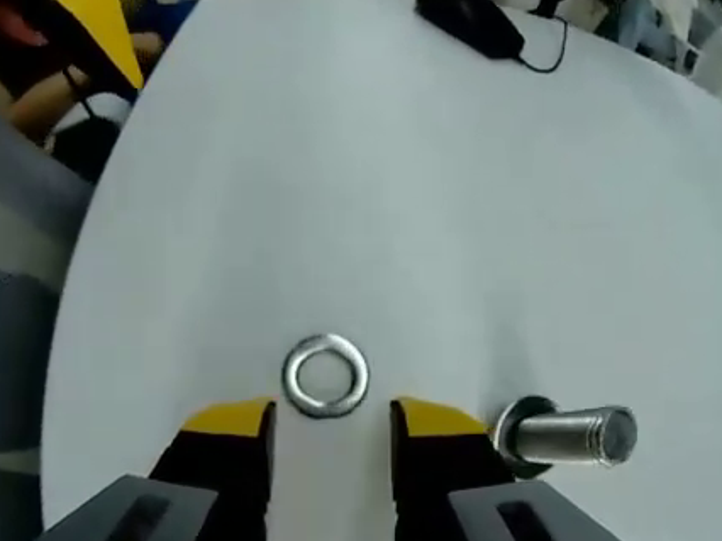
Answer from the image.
Tell me the distance from the viewpoint to the black mouse near (x=466, y=16). A rough figure will do. Reply in plain English.
Approximately 0.24 m.

Tell me the distance from the viewpoint to the metal washer near (x=327, y=343). A rough figure will do. Reply in plain English.
Approximately 0.15 m.

Is the metal washer near (x=327, y=343) more than 0.07 m wide, edge to edge? Reply YES or NO.
NO

how far away is the black mouse near (x=466, y=16) from the metal washer near (x=327, y=343)
A rough figure will do. Reply in plain English.
Approximately 0.28 m.

